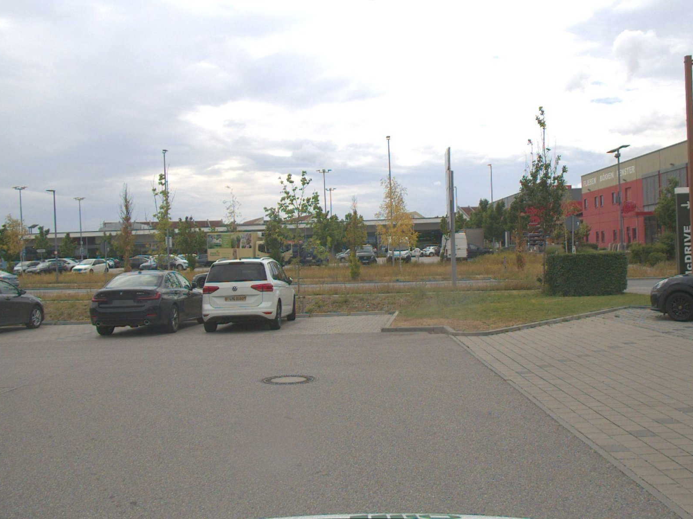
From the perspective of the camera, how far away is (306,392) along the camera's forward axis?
26.5 feet

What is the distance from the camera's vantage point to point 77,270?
6734 centimetres

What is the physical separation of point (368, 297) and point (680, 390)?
2068 centimetres

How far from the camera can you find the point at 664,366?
30.2ft

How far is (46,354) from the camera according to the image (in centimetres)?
1295

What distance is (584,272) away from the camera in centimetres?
2349

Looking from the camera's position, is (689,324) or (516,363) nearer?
(516,363)

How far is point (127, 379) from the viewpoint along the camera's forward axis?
937 cm

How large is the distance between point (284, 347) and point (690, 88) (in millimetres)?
12178

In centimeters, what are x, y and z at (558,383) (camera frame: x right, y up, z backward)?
(254, -141, -828)

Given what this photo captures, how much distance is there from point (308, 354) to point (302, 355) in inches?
4.1

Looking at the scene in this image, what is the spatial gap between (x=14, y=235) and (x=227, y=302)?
166 ft

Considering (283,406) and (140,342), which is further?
(140,342)

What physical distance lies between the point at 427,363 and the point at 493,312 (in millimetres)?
7331

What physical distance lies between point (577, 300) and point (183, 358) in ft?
43.1

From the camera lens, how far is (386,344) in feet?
40.8

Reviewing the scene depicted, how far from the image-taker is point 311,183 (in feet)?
80.7

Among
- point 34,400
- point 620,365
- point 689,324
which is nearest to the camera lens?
point 34,400

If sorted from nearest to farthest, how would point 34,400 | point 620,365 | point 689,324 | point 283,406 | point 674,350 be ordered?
point 283,406 < point 34,400 < point 620,365 < point 674,350 < point 689,324

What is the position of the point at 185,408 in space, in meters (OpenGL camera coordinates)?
(-1.69, -1.49, -7.41)

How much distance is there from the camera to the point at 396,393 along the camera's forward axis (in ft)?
26.1

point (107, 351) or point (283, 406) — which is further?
point (107, 351)

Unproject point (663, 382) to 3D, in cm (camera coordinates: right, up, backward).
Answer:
(375, -138, -815)
